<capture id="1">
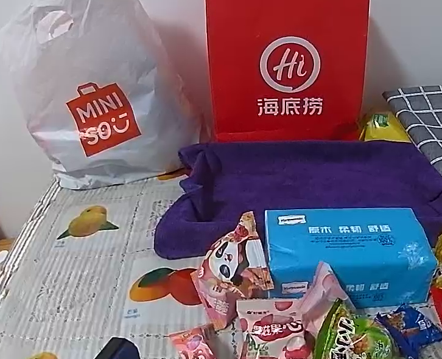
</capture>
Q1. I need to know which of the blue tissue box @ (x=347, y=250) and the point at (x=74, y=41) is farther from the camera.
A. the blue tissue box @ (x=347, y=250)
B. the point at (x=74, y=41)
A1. B

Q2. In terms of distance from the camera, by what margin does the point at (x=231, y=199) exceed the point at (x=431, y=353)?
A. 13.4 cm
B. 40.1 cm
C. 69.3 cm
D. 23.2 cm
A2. D

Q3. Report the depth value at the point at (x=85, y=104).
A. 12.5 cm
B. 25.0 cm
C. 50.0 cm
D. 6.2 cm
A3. C

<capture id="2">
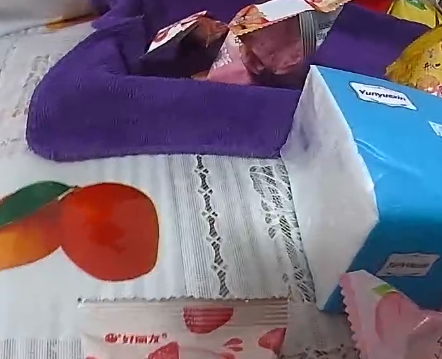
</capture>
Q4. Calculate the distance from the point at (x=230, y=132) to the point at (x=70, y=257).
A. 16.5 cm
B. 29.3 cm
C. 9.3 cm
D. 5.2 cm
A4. C

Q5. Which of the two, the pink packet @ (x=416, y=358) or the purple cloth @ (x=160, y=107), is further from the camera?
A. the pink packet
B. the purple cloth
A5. B

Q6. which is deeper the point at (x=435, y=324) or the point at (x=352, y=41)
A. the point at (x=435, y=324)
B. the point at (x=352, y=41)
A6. B

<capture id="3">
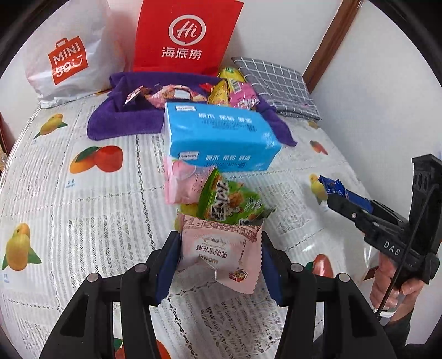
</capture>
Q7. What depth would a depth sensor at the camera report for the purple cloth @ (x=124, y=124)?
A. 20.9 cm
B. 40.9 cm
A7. A

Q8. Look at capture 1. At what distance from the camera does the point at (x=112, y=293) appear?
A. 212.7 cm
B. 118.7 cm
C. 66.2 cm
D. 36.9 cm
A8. D

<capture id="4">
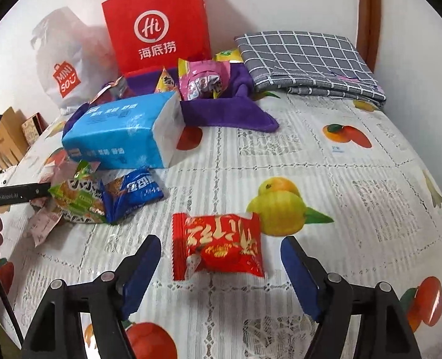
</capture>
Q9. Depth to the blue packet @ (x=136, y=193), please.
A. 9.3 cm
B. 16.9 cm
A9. B

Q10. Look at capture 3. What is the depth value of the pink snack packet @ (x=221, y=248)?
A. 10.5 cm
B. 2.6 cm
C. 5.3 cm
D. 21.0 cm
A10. A

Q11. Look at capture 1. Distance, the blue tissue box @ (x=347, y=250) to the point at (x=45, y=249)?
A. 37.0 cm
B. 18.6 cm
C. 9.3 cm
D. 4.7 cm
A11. A

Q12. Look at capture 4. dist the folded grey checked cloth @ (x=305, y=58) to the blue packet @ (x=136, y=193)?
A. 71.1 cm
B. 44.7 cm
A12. B

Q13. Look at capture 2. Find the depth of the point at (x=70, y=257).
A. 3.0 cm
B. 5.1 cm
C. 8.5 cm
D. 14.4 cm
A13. D

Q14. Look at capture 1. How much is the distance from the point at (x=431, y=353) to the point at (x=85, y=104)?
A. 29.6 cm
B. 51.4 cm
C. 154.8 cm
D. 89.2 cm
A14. B

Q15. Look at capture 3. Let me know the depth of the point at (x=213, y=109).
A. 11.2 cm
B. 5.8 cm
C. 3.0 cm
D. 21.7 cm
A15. D

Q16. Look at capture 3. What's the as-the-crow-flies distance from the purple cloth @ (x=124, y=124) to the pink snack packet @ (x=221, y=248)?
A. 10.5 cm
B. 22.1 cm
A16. B

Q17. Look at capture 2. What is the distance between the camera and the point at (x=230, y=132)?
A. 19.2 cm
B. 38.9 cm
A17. A

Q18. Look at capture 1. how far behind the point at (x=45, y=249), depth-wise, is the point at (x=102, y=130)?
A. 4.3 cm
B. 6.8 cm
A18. B

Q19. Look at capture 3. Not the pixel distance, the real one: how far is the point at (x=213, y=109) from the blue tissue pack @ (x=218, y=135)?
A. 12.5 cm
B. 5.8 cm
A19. B

